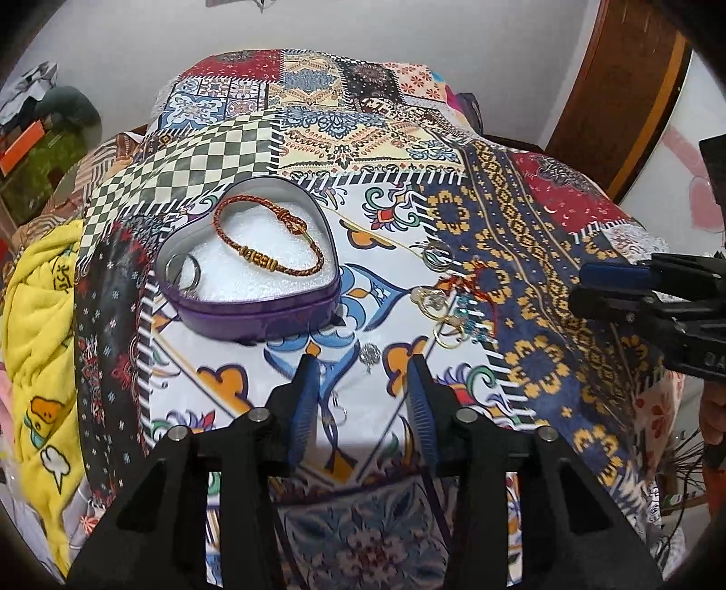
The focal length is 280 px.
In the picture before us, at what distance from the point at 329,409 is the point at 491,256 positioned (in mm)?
161

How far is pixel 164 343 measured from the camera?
4.83 inches

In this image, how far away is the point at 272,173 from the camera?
7.85 inches

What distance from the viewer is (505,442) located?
0.063 m

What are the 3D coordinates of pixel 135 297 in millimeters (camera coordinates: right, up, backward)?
(-158, -3, -145)

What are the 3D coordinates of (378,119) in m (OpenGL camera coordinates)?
(0.015, 0.183, -0.256)

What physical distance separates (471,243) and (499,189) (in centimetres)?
8.6

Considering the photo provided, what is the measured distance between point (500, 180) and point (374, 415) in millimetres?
249

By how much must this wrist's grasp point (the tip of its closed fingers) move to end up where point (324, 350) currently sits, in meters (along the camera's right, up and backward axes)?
(-0.019, 0.006, -0.003)

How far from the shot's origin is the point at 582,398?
0.115 meters

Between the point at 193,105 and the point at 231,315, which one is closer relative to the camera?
the point at 231,315

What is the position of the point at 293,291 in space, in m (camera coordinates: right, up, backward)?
(-0.033, 0.001, -0.127)

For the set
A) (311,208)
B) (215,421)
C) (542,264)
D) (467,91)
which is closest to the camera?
(215,421)

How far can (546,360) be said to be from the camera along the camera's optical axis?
0.137 m

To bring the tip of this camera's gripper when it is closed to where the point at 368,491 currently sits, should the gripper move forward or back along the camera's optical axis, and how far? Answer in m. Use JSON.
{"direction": "back", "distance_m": 0.037}

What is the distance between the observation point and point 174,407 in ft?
0.349

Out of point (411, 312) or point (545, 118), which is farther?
point (545, 118)

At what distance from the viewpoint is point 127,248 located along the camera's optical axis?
0.499 ft

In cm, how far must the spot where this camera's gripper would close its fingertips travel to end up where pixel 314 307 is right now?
3.6

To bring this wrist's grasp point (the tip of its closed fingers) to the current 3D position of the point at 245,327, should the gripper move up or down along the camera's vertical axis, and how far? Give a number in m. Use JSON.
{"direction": "up", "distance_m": 0.018}

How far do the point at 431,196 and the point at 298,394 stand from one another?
19.0 cm

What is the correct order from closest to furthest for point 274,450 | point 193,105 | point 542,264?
1. point 274,450
2. point 542,264
3. point 193,105

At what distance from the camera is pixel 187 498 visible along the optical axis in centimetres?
4.5

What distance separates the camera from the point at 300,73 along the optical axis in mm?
483

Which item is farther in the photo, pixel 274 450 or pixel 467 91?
pixel 467 91

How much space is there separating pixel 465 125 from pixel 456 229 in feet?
1.852

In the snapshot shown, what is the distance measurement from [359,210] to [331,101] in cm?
42.8
